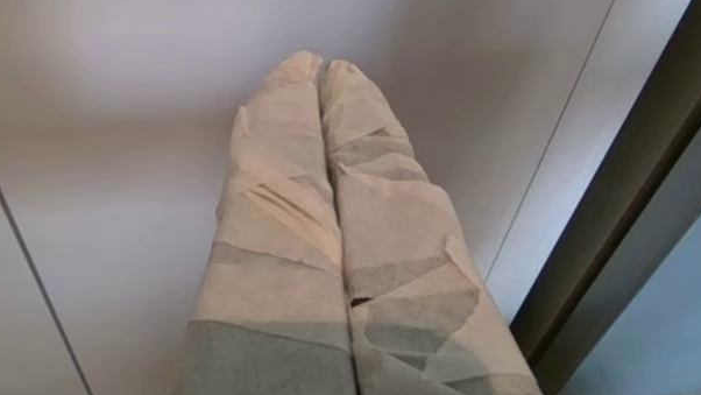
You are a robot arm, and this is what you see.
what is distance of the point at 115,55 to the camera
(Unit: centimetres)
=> 46.5 centimetres
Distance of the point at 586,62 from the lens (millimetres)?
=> 614 millimetres
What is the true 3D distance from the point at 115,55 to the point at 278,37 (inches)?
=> 4.2 inches
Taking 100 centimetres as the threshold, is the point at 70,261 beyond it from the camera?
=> No
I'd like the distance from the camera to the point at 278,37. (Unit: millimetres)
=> 495 millimetres
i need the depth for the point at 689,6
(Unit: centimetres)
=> 63.4 centimetres
